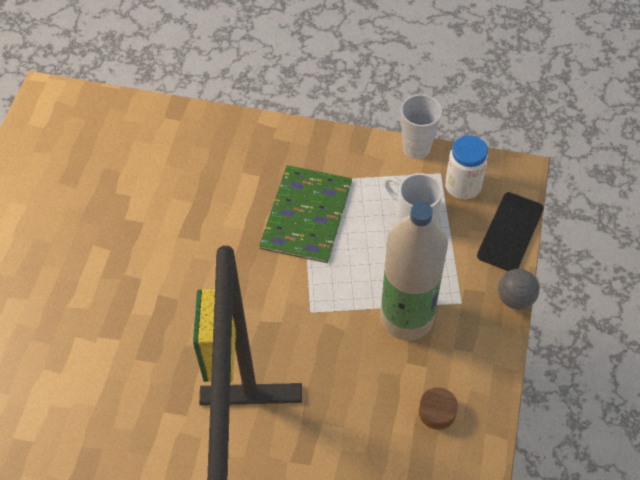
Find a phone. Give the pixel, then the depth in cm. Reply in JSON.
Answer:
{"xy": [510, 232], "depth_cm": 166.3}

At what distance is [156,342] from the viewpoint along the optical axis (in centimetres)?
156.8

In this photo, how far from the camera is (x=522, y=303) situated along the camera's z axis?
1.55m

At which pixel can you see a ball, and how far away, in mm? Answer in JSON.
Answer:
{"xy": [518, 289], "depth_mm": 1542}

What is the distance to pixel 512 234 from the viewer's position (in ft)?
5.45

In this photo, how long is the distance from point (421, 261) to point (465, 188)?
353 millimetres

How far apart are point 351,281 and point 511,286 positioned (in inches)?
10.44

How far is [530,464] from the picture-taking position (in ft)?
7.83

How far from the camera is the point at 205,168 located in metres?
1.75

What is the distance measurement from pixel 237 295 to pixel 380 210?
1.750ft

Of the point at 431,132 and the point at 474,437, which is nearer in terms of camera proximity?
the point at 474,437

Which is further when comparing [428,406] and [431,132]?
[431,132]

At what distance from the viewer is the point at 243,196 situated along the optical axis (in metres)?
1.72

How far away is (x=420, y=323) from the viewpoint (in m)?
1.52

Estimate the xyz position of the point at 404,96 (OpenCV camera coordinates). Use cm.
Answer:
(26.4, -44.9, 302.2)

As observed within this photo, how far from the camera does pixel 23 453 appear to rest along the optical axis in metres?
1.47

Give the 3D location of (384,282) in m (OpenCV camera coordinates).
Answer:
(0.099, 0.065, 1.475)

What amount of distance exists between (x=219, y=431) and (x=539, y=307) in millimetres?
1745

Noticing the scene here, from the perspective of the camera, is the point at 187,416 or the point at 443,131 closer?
the point at 187,416
